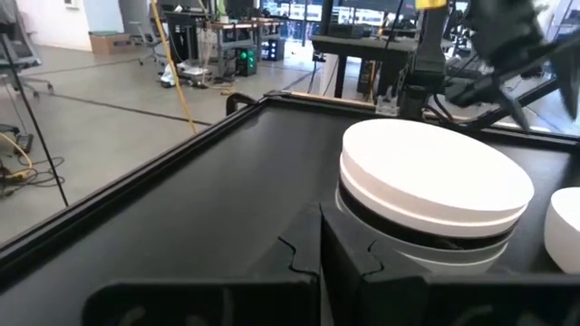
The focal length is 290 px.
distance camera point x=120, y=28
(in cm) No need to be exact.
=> 568 cm
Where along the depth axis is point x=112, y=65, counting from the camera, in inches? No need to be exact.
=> 200 in
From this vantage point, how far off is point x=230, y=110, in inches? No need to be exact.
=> 29 in
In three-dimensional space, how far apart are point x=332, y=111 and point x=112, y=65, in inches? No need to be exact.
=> 223 in
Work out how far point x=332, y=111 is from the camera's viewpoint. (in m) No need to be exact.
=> 0.74 m
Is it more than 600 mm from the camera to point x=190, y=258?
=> no
